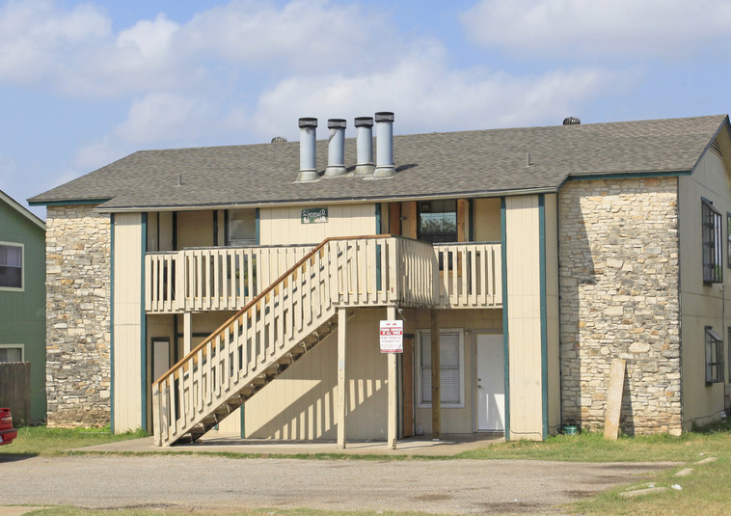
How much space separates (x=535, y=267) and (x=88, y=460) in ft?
30.5

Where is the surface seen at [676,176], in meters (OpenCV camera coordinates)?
(6.28, -1.63, 22.92)

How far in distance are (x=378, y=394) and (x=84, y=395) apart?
7.40m

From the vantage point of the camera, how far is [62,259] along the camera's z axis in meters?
26.9

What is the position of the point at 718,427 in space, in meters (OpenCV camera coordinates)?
(7.94, 3.81, 25.36)

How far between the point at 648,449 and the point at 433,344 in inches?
216

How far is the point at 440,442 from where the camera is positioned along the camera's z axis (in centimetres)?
2280

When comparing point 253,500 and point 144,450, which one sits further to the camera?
point 144,450

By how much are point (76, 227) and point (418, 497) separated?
14.8 m

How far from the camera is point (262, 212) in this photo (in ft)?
82.4

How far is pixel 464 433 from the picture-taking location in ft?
79.9

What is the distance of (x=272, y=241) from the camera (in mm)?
24910

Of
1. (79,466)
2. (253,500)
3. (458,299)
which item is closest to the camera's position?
(253,500)

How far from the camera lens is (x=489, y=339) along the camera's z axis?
24.4 m

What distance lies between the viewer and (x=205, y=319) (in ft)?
84.5

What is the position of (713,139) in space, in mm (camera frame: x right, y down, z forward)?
(7706, -2628, 25182)

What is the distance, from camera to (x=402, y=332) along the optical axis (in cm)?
2153

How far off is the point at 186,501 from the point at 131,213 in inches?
463

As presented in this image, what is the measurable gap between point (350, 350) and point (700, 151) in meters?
8.34

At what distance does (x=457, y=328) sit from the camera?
24.6 metres

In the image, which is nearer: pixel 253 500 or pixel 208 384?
pixel 253 500

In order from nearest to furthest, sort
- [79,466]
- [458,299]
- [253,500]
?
[253,500]
[79,466]
[458,299]

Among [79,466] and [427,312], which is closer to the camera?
[79,466]
